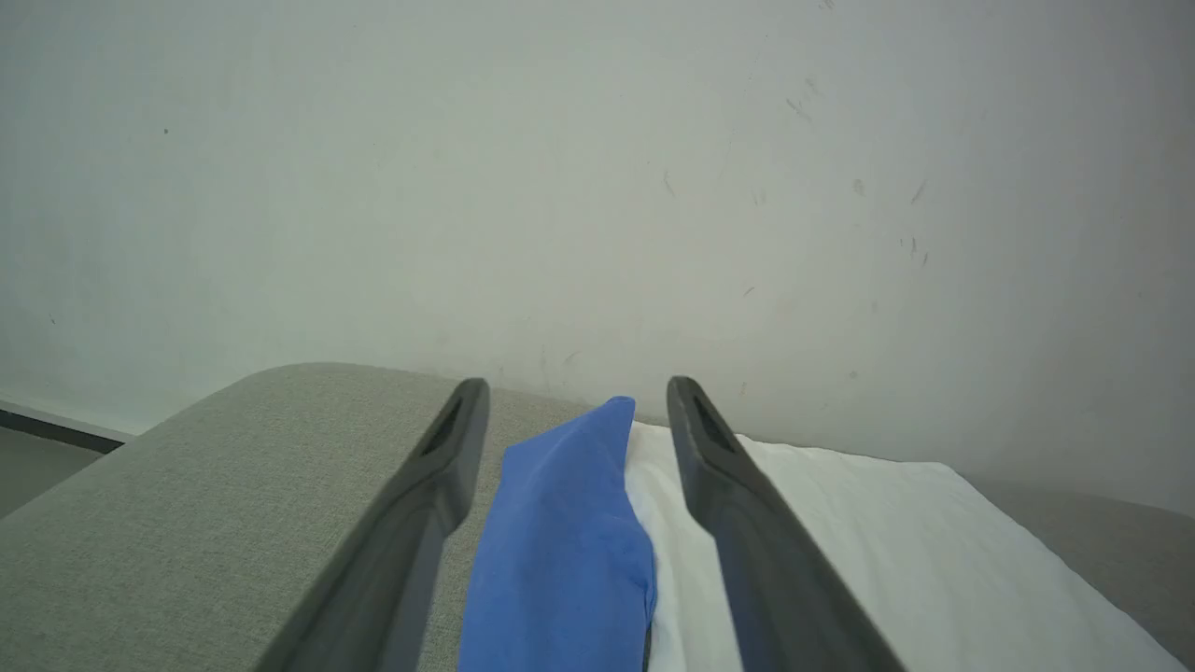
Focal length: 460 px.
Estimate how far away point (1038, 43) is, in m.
0.417
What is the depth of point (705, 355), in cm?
57.9
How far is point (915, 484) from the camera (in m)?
0.349
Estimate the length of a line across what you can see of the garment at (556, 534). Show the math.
Actual span ≈ 9.8 cm
Endpoints: (482, 534), (645, 534)
Span in pixels = 645 − 482 = 163 px
